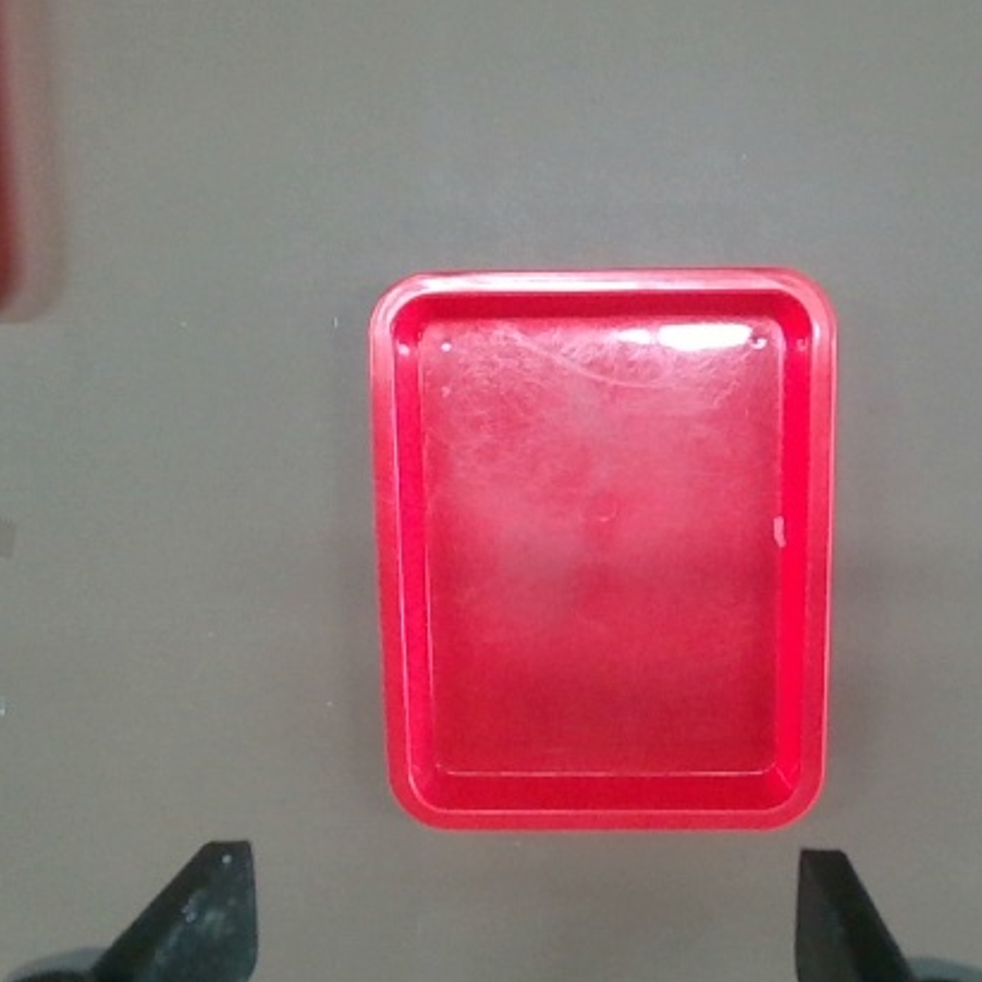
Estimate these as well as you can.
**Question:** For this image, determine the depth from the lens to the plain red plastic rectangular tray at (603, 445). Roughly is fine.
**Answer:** approximately 0.56 m

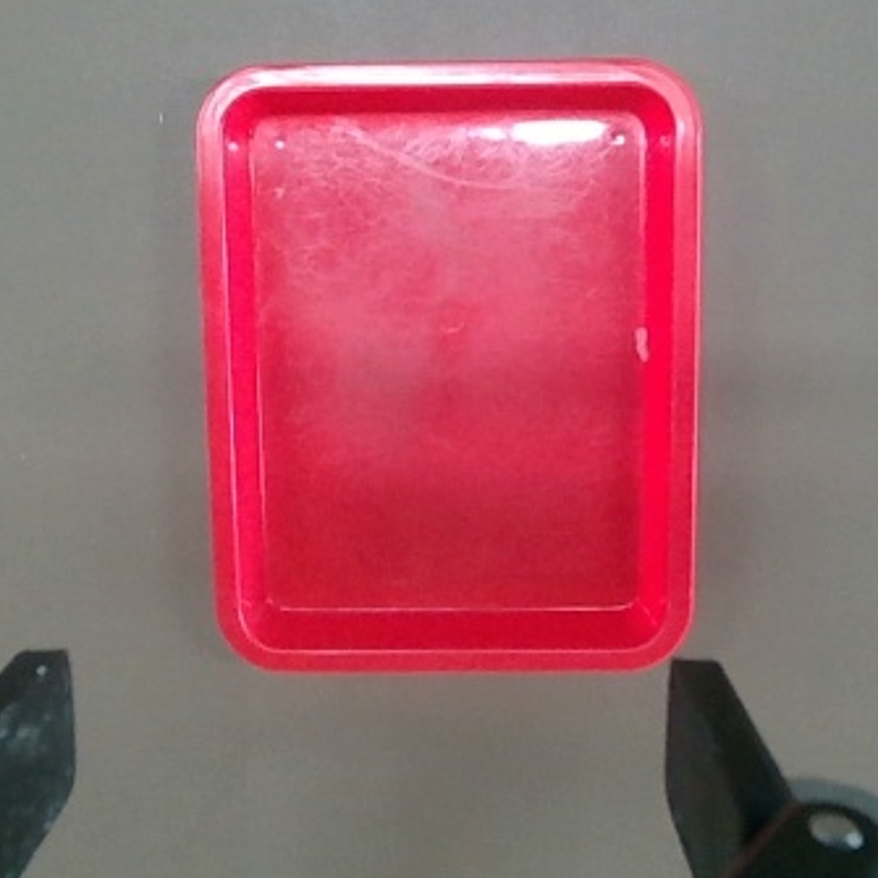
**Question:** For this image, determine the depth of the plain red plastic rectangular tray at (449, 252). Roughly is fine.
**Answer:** approximately 0.57 m

